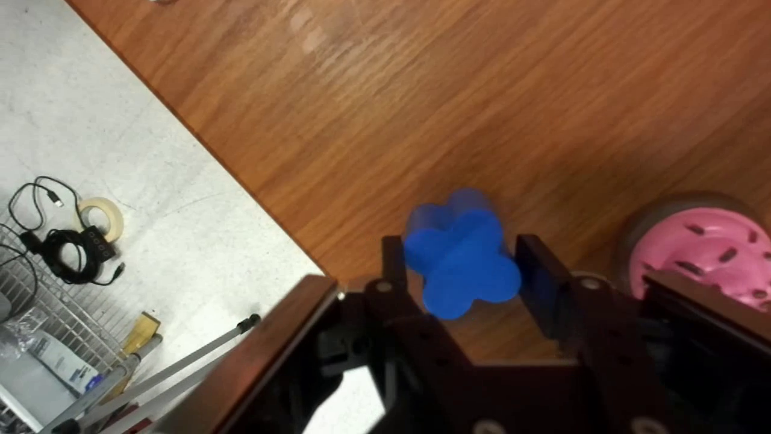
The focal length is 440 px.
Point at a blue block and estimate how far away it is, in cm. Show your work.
Position in the image: (456, 252)
Opposite edges: (416, 271), (502, 237)
Apparent size = √((502 - 416)² + (271 - 237)²) = 92 px
Physical size ≈ 3.2 cm
Distance = focal length × physical size / apparent size = 440 × 3.2 / 92 = 15.3 cm
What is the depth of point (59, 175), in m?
1.020
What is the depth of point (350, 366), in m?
0.120
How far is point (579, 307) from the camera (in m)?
0.112
